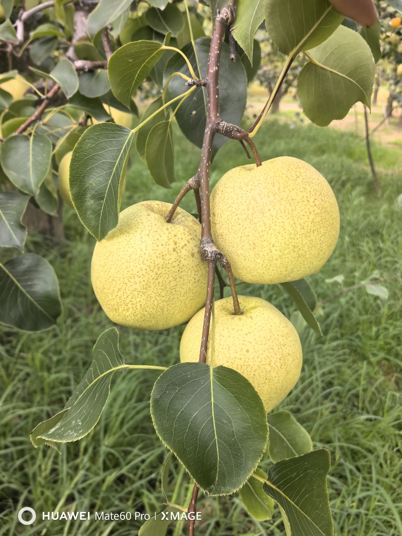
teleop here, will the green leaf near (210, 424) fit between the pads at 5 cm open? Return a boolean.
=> False
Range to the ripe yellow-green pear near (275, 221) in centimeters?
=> 41.3 cm
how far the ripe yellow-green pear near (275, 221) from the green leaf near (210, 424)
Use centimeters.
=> 13.6 cm
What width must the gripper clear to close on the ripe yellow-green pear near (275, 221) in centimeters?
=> 8.7 cm
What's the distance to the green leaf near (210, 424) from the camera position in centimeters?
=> 37.4 cm
